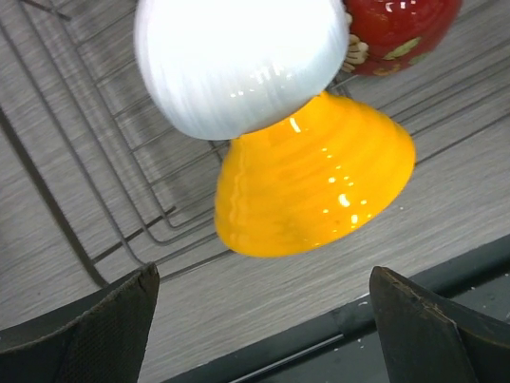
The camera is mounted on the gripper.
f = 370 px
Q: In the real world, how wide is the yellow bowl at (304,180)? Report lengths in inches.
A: 2.5in
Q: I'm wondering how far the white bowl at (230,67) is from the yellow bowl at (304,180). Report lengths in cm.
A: 6.1cm
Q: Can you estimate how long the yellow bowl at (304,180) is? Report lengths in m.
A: 0.114m
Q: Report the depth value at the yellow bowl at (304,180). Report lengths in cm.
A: 17.7cm
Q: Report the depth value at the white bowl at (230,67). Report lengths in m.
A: 0.168m
